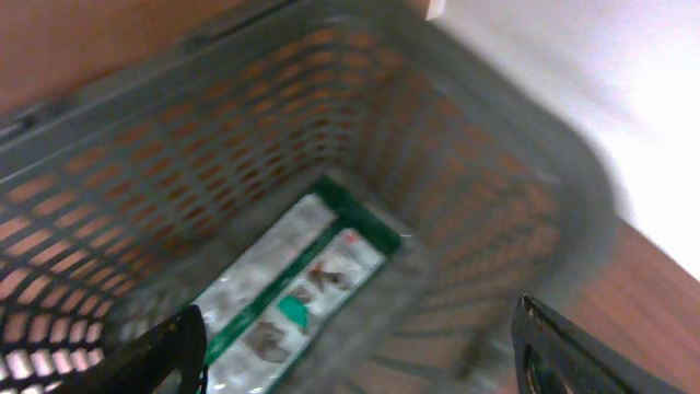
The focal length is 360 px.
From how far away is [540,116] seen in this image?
0.809 feet

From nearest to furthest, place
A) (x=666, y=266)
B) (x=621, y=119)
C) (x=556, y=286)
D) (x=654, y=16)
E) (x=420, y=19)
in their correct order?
(x=556, y=286), (x=420, y=19), (x=654, y=16), (x=621, y=119), (x=666, y=266)

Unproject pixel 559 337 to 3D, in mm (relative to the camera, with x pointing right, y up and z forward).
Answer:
(42, -28, 71)

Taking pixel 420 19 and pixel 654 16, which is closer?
pixel 420 19

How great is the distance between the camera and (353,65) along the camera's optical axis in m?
0.35

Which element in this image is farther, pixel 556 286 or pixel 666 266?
pixel 666 266

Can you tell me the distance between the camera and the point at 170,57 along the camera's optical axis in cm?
25.7

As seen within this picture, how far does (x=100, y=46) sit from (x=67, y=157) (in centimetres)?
10.2

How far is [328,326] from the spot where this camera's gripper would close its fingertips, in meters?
0.34

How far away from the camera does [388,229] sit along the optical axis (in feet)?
1.54

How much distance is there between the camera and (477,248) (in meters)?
0.36

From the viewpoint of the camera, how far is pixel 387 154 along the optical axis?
0.41 m

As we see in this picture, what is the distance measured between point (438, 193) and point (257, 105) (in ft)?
0.67

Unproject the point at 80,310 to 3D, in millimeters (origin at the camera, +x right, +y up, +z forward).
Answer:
(-271, -113, 352)

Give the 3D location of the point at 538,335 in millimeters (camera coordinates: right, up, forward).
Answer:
(39, -29, 74)

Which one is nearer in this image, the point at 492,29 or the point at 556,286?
the point at 556,286

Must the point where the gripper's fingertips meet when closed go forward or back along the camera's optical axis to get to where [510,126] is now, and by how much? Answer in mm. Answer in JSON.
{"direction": "forward", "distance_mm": 164}

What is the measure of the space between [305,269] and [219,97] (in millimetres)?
223

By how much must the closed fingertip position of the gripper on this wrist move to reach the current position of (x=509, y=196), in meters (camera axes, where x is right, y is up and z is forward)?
(0.133, 0.035, 0.200)

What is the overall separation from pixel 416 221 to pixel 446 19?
0.37 metres

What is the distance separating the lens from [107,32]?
0.925ft

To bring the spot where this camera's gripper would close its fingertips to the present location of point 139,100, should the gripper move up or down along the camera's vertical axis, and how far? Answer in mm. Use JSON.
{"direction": "up", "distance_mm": 104}

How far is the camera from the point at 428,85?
0.30 m

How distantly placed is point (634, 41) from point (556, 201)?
30.8cm

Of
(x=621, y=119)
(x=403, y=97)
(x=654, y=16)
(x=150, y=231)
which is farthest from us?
(x=621, y=119)

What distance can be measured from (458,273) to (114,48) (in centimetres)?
38.6

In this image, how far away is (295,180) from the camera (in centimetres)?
48.2
